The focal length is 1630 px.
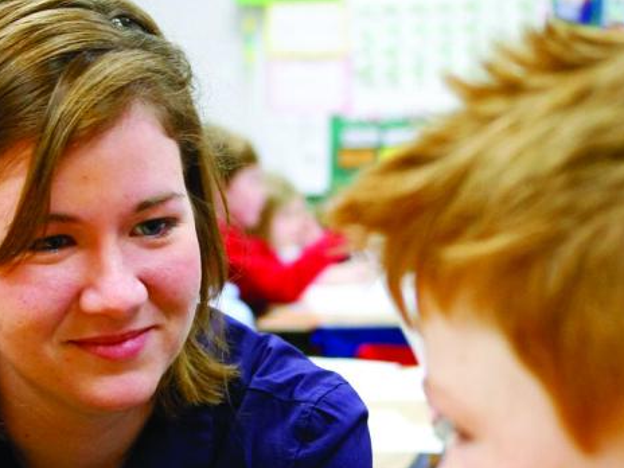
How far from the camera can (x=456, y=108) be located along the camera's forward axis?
28.3 inches

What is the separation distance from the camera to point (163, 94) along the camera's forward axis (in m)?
1.34

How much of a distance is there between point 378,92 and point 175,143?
232 inches

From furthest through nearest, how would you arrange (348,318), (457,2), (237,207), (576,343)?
(457,2)
(237,207)
(348,318)
(576,343)

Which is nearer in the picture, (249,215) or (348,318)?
(348,318)

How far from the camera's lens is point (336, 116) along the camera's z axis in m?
7.24

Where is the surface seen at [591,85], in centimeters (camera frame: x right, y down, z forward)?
(11, -6, 66)

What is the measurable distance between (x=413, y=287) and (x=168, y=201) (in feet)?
2.12

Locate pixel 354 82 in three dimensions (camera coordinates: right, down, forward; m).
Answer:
(0.19, -0.67, 7.25)

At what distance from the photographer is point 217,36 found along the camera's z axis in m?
7.32

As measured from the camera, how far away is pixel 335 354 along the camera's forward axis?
183 inches

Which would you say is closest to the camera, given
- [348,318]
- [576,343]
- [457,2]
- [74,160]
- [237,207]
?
[576,343]

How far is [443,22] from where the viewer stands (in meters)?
7.17

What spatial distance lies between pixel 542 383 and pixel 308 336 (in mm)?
3938

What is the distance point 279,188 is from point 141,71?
4.83 meters

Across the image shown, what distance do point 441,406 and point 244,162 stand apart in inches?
181

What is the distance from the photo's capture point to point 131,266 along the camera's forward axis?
1304 mm

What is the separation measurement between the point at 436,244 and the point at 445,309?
28 millimetres

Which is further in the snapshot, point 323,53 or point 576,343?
point 323,53

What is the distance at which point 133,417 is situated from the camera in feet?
4.56

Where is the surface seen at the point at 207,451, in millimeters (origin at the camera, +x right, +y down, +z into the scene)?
(-87, 182, 1361)

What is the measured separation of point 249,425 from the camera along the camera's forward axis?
138 centimetres

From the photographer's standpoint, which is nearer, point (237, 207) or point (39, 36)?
point (39, 36)
